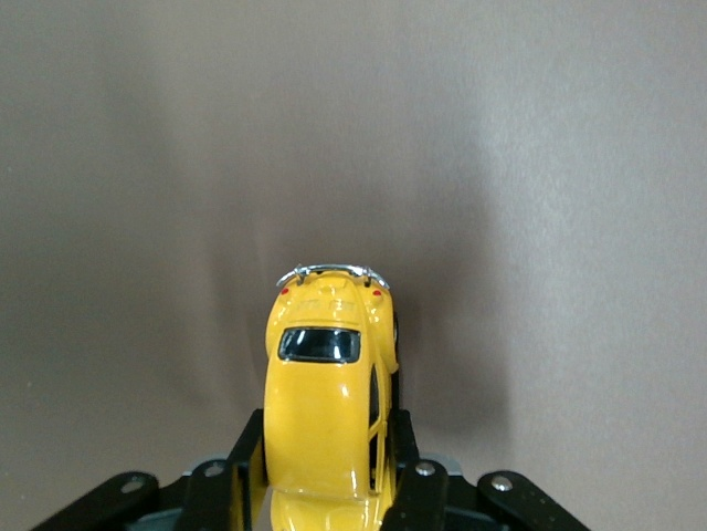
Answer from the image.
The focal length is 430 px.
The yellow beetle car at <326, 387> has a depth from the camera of thirteen centimetres.
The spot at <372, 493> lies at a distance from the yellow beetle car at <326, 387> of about four centimetres.
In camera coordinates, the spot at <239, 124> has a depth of sixteen centimetres.
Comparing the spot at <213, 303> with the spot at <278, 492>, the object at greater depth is the spot at <213, 303>.
